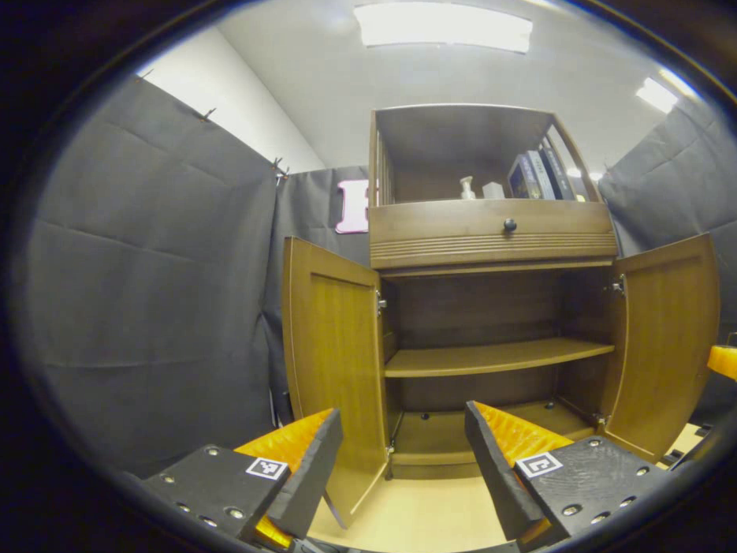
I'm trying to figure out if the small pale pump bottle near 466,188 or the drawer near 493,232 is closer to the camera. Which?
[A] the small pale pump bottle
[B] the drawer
B
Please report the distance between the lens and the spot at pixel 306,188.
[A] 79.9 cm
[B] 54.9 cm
B
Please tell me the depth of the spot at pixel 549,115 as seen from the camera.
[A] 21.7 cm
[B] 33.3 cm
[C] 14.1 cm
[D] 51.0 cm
A
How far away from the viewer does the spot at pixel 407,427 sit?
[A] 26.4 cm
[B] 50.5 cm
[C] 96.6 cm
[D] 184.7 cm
A
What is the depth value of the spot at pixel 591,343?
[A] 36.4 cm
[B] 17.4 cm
B
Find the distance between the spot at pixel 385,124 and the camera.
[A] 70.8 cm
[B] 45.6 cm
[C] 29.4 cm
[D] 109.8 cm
C
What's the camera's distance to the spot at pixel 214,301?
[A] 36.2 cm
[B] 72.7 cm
A
